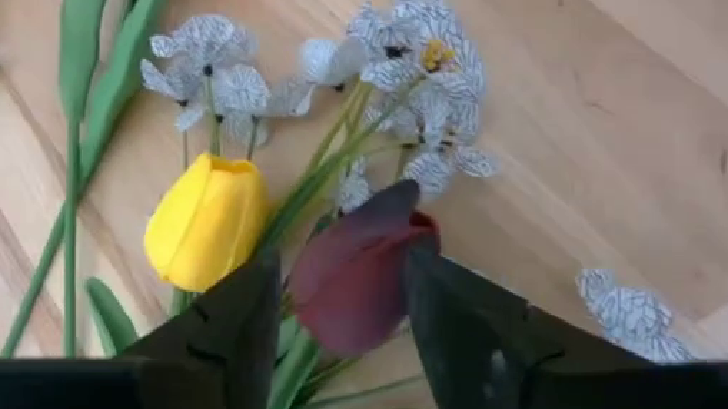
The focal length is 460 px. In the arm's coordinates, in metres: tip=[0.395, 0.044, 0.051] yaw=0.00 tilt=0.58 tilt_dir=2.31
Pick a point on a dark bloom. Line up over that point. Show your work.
Dark bloom: pixel (355, 281)
Spot straight below the gripper: (353, 260)
Offset right in the image ~ 0.000 m
Offset up in the image ~ -0.005 m
Image right, in the arm's axes = (cos(yaw), sin(yaw)) = (cos(0.00), sin(0.00)) = (1.000, 0.000)
Image up, in the arm's axes = (-sin(yaw), cos(yaw)) = (0.000, 1.000)
Move = offset right * image right + offset up * image up = 0.000 * (1.000, 0.000) + (-0.005) * (0.000, 1.000) = (0.000, -0.005) m
Goal = tip + move = (0.395, 0.044) + (0.000, -0.005) = (0.395, 0.039) m
Length of the move = sqrt(0.000**2 + (-0.005)**2) = 0.005 m
Lined up to begin with (within 0.02 m)? 0.005 < 0.02, so yes
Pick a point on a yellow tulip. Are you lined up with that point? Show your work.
Yellow tulip: pixel (206, 223)
Spot straight below the gripper: (353, 260)
Offset right in the image ~ -0.048 m
Offset up in the image ~ 0.009 m
Image right, in the arm's axes = (cos(yaw), sin(yaw)) = (cos(0.00), sin(0.00)) = (1.000, 0.000)
Image up, in the arm's axes = (-sin(yaw), cos(yaw)) = (0.000, 1.000)
Move = offset right * image right + offset up * image up = -0.048 * (1.000, 0.000) + 0.009 * (0.000, 1.000) = (-0.048, 0.009) m
Goal = tip + move = (0.395, 0.044) + (-0.048, 0.009) = (0.347, 0.053) m
Length of the move = sqrt((-0.048)**2 + 0.009**2) = 0.049 m
Lined up (within 0.02 m)? 0.049 >= 0.02, so no
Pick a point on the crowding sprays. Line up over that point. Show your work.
Crowding sprays: pixel (418, 62)
Spot straight below the gripper: (353, 260)
Offset right in the image ~ 0.010 m
Offset up in the image ~ 0.063 m
Image right, in the arm's axes = (cos(yaw), sin(yaw)) = (cos(0.00), sin(0.00)) = (1.000, 0.000)
Image up, in the arm's axes = (-sin(yaw), cos(yaw)) = (0.000, 1.000)
Move = offset right * image right + offset up * image up = 0.010 * (1.000, 0.000) + 0.063 * (0.000, 1.000) = (0.010, 0.063) m
Goal = tip + move = (0.395, 0.044) + (0.010, 0.063) = (0.405, 0.107) m
Length of the move = sqrt(0.010**2 + 0.063**2) = 0.064 m
Lined up to begin with (within 0.02 m)? 0.064 >= 0.02, so no
